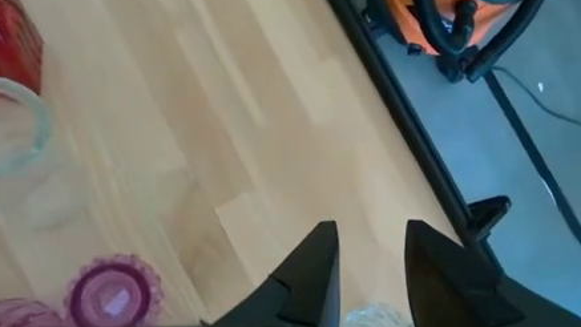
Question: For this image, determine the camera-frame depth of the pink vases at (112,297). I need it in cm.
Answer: 22.5

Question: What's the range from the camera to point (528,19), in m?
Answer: 1.313

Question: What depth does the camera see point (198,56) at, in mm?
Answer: 450

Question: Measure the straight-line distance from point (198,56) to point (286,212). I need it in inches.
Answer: 7.2

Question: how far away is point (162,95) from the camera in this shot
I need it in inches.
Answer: 16.8

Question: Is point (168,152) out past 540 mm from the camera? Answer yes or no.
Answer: no

